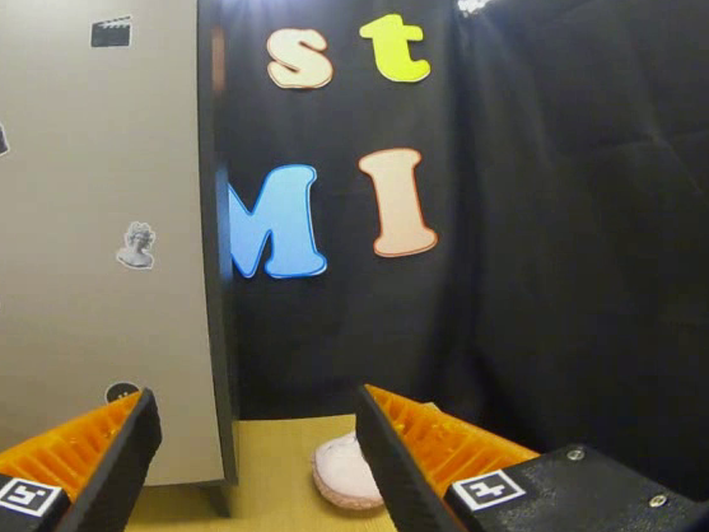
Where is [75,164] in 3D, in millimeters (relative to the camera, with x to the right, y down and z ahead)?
(-227, -91, 267)

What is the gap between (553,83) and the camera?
0.728 m

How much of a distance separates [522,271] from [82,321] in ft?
2.701

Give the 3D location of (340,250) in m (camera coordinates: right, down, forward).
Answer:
(-0.031, -0.040, 0.912)

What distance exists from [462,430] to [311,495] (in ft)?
1.915

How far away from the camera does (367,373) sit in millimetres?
931

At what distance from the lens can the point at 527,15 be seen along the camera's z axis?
73.9 cm

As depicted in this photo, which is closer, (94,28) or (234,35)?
(94,28)

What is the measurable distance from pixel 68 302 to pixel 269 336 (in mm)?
624

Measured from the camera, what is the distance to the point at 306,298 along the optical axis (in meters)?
0.901

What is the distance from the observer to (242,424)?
79.7 cm

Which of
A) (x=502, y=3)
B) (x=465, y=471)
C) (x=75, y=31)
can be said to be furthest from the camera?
(x=502, y=3)

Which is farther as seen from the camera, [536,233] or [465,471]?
[536,233]

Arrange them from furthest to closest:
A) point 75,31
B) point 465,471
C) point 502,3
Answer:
point 502,3, point 75,31, point 465,471

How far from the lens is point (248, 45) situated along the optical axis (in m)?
0.882

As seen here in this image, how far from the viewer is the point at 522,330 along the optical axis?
0.838 meters

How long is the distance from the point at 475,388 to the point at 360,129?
2.547 feet

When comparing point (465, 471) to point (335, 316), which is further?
point (335, 316)

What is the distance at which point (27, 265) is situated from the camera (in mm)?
259

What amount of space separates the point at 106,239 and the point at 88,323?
8.8cm

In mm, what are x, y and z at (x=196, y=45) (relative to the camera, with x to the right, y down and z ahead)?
(-141, -238, 312)

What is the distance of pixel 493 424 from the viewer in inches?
34.84

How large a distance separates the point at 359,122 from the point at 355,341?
0.584 metres
